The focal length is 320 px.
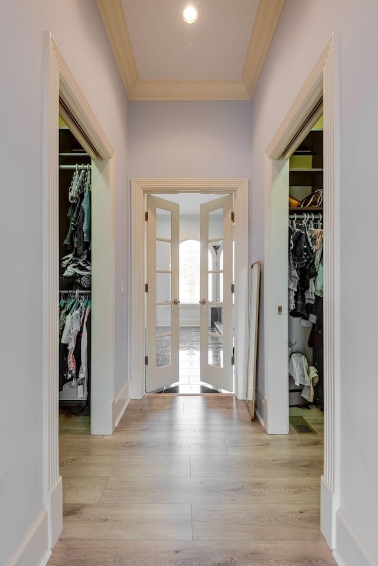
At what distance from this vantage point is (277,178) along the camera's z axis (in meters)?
2.46

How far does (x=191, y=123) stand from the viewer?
316 cm

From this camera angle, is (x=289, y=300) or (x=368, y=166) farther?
(x=289, y=300)

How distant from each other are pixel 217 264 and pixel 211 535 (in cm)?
245

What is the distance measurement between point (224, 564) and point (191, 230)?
7471mm

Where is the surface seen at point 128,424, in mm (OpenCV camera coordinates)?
(-492, 1148, 2592)

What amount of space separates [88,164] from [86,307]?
4.08 feet

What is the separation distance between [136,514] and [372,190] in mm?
1772

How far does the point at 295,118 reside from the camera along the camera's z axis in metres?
1.89

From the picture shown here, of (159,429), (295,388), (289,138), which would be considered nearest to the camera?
(289,138)

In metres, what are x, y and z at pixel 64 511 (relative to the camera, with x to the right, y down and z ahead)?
(-0.62, 1.14, 1.59)

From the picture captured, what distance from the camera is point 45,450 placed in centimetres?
135

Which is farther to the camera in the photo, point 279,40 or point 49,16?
point 279,40

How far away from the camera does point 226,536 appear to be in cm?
143

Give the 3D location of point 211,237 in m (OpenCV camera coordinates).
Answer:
(0.24, -0.50, 3.52)

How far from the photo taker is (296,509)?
1598mm

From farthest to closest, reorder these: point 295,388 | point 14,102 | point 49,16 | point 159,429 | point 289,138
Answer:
point 295,388 > point 159,429 > point 289,138 > point 49,16 > point 14,102

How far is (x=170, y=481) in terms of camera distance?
182 cm

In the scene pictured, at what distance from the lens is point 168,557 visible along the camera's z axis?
132 centimetres

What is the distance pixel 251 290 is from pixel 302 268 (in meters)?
0.50

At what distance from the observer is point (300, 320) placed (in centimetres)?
297

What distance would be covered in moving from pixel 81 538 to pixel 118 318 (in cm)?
155

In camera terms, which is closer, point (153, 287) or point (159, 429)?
point (159, 429)
